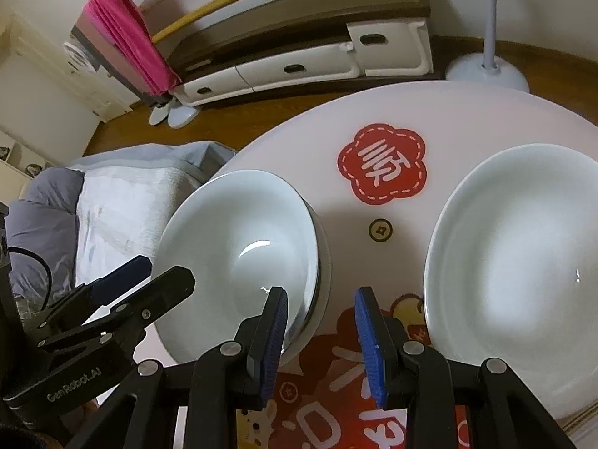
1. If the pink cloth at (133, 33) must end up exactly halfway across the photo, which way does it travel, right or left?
right
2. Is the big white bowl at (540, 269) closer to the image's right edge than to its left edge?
yes
